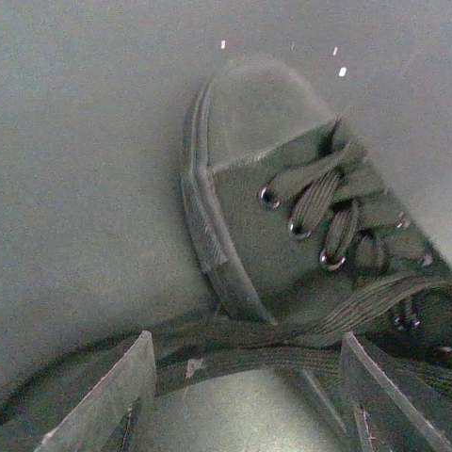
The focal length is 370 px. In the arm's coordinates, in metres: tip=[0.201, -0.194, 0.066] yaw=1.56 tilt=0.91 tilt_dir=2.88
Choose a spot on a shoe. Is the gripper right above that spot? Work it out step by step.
Shoe: at (301, 233)
Spot straight below the gripper: (207, 367)
Gap right in the image ≈ 0.027 m
Gap up in the image ≈ 0.047 m
Image right, in the arm's axes = (cos(yaw), sin(yaw)) = (cos(1.56), sin(1.56)) = (0.011, 1.000)
Image up, in the arm's axes = (-sin(yaw), cos(yaw)) = (-1.000, 0.011)
Move = gap right * image right + gap up * image up = 0.027 * (0.011, 1.000) + 0.047 * (-1.000, 0.011) = (-0.047, 0.028) m
Target = tip + move = (0.201, -0.194) + (-0.047, 0.028) = (0.154, -0.166) m
Distance to move = sqrt((-0.047)^2 + 0.028^2) = 0.055 m
Lined up (within 0.02 m)? 0.055 >= 0.02, so no
